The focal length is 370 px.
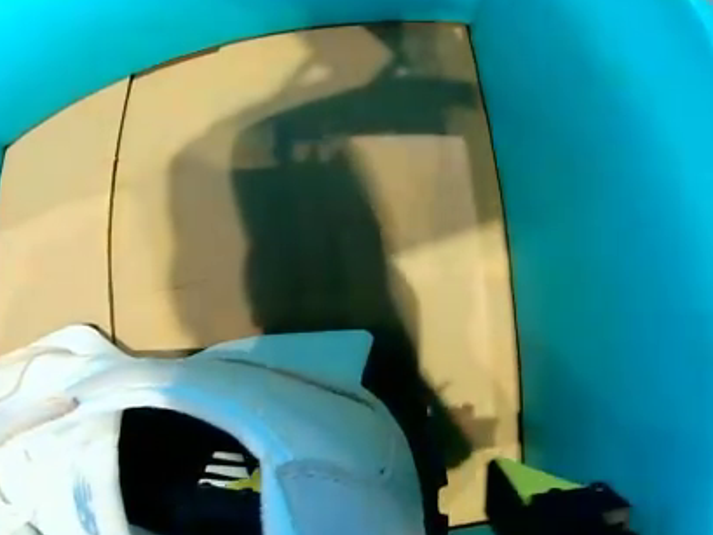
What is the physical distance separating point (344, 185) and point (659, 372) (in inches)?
5.78

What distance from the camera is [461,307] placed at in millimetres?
162

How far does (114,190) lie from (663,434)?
26.1 centimetres

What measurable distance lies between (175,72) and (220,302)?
147mm

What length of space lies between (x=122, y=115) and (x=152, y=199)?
71mm

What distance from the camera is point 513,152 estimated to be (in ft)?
0.50

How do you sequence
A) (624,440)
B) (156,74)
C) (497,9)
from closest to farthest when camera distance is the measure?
1. (624,440)
2. (497,9)
3. (156,74)

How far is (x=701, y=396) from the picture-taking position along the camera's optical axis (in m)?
0.05

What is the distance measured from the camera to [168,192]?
0.17 m

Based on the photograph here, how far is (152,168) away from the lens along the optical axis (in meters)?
0.18

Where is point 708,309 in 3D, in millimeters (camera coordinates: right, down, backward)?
(76, 6, -53)

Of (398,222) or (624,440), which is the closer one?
(624,440)

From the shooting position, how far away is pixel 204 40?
0.18m

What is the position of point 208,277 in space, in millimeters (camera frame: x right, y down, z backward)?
(-71, 3, -167)

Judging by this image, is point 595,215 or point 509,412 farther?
point 509,412

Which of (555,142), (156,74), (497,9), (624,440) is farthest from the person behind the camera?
(156,74)

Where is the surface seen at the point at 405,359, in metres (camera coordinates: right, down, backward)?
(0.022, 0.041, -0.160)

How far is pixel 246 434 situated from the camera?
0.236 ft

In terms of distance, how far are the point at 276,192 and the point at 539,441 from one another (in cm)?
16.7

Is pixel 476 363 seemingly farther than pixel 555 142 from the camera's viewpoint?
Yes

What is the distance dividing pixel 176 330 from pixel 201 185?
72mm

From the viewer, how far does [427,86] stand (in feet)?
0.58

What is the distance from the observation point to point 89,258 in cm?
17.1
